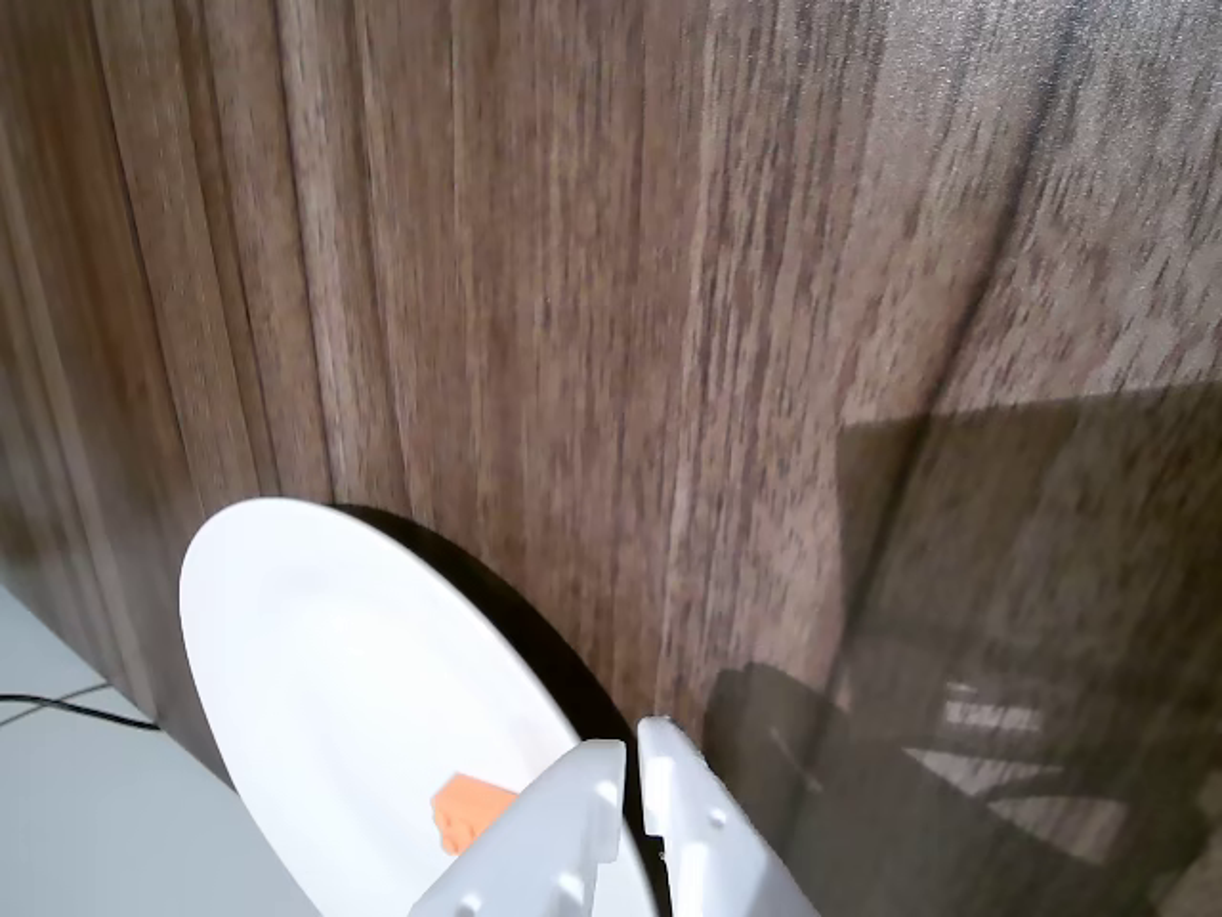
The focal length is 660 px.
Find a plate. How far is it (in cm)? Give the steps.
Position in the image: (358, 686)
Edge pixels: (189, 548), (432, 793)
Size in pixels = √((432 - 189)² + (793 - 548)²) = 345 px
True size ≈ 9.8 cm
Distance = focal length · true size / size in pixels = 660 · 9.8 / 345 = 18.7 cm
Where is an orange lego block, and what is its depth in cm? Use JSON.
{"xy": [468, 803], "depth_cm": 17.1}
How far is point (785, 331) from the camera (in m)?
0.092
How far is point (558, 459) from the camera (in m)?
0.123
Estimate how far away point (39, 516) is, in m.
0.327
